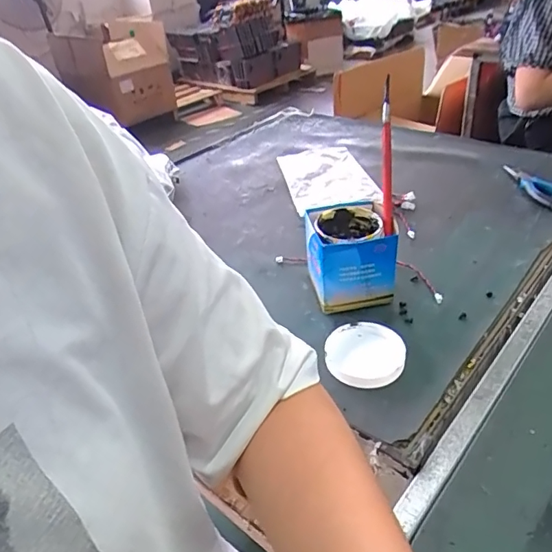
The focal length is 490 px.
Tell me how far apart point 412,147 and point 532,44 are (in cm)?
49.3

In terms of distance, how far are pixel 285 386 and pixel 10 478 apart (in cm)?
16.9

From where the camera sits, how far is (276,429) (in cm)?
30.2

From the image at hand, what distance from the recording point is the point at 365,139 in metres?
1.09

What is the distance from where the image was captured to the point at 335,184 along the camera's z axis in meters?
0.89

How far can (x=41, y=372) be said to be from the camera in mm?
198

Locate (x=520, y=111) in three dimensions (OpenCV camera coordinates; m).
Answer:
(0.660, -0.445, 1.337)

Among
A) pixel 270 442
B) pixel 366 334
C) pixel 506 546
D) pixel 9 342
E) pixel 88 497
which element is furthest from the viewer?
pixel 366 334

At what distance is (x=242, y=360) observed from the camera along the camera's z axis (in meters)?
0.30

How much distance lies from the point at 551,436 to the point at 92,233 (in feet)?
1.42

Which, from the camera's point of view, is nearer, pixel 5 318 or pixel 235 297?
pixel 5 318

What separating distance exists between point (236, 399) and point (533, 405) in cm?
33.5

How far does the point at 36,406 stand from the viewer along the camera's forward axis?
196mm

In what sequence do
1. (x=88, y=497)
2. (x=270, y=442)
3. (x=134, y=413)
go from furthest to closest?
(x=270, y=442) → (x=134, y=413) → (x=88, y=497)

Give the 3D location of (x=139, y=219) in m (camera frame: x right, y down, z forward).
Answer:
(-0.067, -0.028, 0.243)

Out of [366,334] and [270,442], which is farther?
[366,334]

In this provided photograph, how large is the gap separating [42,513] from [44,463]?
18 mm

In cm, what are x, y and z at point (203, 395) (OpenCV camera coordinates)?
(-4.0, 6.6, 27.4)

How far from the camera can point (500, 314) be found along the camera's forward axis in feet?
2.00

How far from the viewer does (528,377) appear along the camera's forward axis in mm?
509

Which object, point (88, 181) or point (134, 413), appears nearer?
point (88, 181)

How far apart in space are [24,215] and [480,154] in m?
0.94

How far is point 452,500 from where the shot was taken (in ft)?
1.34
